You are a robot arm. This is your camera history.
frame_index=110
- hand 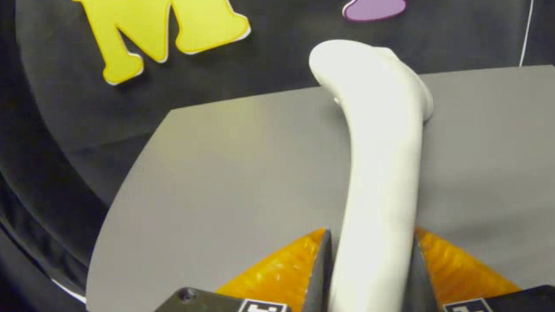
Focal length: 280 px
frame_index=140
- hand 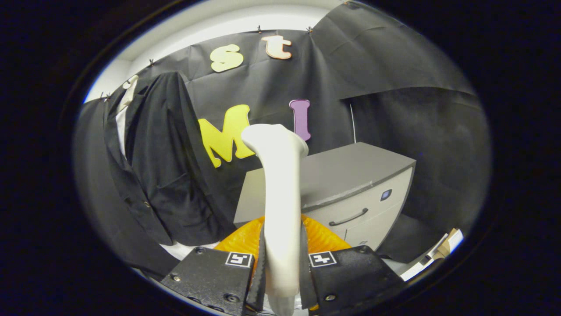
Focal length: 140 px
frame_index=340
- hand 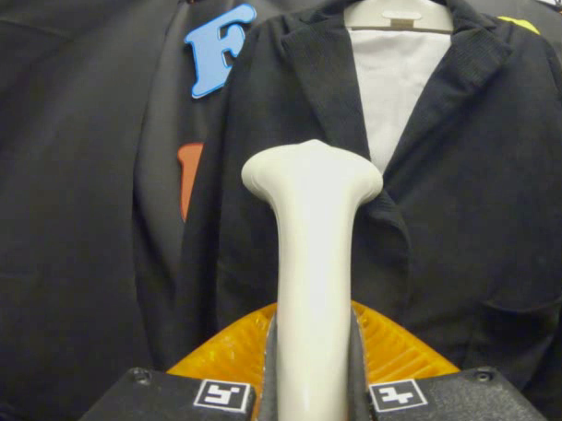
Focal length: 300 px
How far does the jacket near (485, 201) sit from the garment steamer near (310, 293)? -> 179 millimeters
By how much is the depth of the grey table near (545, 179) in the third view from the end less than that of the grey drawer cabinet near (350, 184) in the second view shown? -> 183 millimeters
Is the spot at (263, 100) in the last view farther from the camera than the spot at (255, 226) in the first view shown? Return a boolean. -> true
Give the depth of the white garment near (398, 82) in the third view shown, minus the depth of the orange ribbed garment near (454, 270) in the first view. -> 162 millimeters
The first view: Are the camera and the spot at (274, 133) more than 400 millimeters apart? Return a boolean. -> false
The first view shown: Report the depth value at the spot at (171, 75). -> 548 millimeters
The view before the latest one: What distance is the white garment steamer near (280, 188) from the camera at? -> 129 millimeters
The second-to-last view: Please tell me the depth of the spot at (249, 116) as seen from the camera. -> 701 millimeters
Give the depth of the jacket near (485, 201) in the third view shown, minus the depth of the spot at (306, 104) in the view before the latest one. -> -565 millimeters
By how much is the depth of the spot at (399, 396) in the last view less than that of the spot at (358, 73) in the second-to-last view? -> 434 millimeters
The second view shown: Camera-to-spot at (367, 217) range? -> 332 millimeters
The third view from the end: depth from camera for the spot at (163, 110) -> 613 millimeters
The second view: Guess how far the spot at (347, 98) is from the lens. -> 734 millimeters
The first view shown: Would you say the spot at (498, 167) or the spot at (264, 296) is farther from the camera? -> the spot at (498, 167)
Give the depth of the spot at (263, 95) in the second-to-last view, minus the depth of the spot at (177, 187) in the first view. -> 461 millimeters
